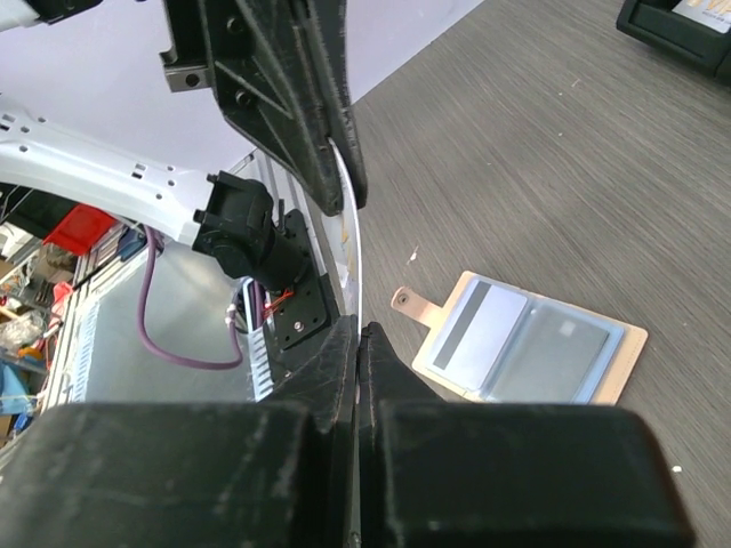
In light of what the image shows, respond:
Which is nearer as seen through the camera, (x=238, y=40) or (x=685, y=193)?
(x=238, y=40)

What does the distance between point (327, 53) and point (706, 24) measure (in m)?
0.398

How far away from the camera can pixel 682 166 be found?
355 mm

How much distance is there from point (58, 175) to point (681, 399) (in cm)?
50.7

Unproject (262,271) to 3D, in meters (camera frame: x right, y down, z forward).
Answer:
(-0.116, -0.003, 0.493)

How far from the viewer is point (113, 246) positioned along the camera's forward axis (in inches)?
35.75

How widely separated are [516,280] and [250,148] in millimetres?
539

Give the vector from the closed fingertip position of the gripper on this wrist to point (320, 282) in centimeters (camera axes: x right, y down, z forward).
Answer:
(-5.1, -0.8, 37.1)

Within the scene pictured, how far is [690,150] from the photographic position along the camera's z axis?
35.8cm

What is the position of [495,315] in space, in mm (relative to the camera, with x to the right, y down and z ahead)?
(107, 35, 376)

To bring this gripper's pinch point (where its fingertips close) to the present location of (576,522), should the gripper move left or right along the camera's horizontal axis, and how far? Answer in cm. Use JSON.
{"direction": "right", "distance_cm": 1.6}

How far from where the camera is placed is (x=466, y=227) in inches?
17.52

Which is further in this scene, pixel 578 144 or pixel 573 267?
pixel 578 144

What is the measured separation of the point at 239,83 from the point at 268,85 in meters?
0.022

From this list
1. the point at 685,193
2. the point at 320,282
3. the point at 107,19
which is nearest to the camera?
the point at 685,193

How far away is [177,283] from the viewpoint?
704 mm

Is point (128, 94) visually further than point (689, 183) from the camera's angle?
Yes

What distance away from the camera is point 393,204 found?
0.517 metres

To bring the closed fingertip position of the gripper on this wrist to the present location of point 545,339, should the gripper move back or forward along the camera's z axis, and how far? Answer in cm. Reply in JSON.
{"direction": "forward", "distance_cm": 19.4}

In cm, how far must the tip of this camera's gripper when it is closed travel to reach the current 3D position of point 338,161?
5.8

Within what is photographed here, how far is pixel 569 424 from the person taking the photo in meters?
0.033

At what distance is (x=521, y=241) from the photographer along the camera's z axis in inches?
15.90

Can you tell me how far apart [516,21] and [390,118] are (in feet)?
0.634

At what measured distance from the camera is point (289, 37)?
0.148 meters

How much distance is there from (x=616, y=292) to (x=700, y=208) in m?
0.089

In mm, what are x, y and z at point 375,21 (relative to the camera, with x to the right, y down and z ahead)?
(11, -362, 636)

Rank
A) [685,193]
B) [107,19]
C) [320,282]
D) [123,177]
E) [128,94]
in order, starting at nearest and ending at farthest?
[685,193] < [123,177] < [320,282] < [107,19] < [128,94]
